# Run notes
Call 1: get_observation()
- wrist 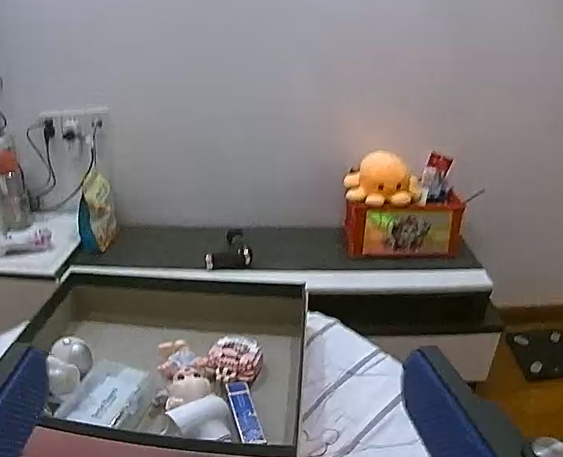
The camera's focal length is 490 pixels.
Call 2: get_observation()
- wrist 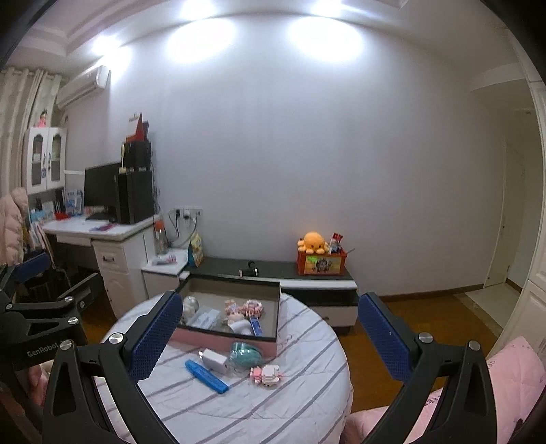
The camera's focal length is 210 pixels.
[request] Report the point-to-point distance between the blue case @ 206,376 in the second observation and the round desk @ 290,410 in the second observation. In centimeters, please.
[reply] 16
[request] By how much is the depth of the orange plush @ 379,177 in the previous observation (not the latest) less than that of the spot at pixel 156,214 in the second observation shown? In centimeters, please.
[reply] 23
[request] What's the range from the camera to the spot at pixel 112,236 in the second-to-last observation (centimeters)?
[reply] 145
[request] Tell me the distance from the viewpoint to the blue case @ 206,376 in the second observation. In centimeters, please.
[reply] 31
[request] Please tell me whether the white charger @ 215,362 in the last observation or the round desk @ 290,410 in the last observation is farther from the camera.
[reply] white charger
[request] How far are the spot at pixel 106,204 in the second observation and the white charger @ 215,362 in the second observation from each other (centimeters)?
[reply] 167
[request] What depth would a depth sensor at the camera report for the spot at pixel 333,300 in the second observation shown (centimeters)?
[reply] 131
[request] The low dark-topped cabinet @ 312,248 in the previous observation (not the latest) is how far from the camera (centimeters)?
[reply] 141
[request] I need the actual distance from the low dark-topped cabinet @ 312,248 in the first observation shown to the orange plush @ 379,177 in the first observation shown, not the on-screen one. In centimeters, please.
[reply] 29
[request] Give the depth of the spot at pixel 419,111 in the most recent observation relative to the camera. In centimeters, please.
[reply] 123
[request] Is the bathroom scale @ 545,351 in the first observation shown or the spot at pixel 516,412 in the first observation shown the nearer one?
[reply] spot at pixel 516,412 in the first observation shown
